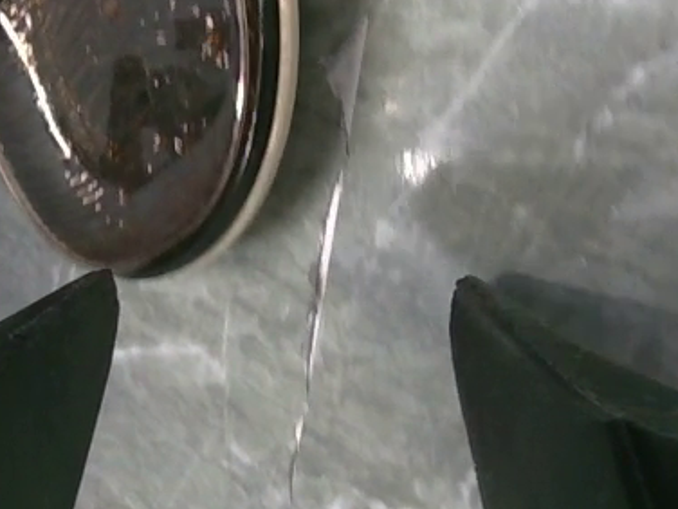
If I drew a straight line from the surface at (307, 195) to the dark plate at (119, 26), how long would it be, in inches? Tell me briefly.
The 3D distance between the surface at (307, 195) and the dark plate at (119, 26) comes to 2.9 inches.

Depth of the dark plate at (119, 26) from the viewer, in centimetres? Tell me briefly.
The dark plate at (119, 26) is at a depth of 19.6 centimetres.

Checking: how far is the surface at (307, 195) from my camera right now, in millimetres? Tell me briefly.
The depth of the surface at (307, 195) is 185 millimetres.

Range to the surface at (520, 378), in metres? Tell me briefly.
Measured from the camera, the surface at (520, 378) is 0.101 metres away.

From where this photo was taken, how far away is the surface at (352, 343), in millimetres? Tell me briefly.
The distance from the camera to the surface at (352, 343) is 188 millimetres.

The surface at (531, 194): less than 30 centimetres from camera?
yep

